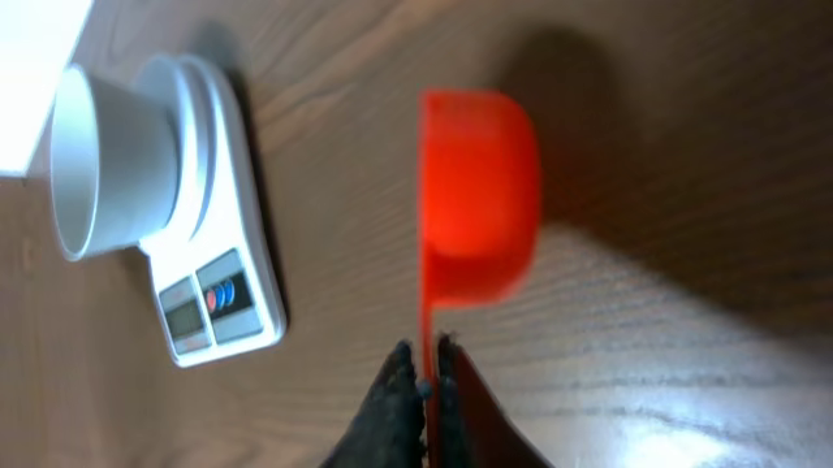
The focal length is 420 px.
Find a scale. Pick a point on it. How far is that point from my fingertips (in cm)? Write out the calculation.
Where the fingertips would meet: at (411, 386), depth ≈ 9.5 cm
Scale: at (212, 273), depth ≈ 27.7 cm
Forward = object depth - fingertip depth = 27.7 - 9.5 = 18.2 cm
Right of the fingertips ≈ -13.1 cm
Down from the fingertips ≈ -0.7 cm
Distance = √(forward² + right² + down²) = √(18.2² + (-13.1)² + (-0.7)²) = 22.4 cm
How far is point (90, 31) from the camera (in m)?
0.522
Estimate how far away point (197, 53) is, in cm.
33.1
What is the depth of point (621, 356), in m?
0.138
